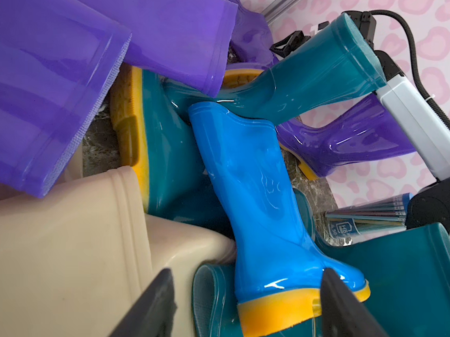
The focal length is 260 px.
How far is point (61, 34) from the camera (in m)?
0.227
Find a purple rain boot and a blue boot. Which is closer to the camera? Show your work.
Purple rain boot: pixel (363, 136), depth ≈ 50.3 cm
Blue boot: pixel (282, 264), depth ≈ 27.9 cm
Compare the depths: 27.9 < 50.3
Closer: blue boot
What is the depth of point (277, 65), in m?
0.404
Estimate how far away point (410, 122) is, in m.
0.443
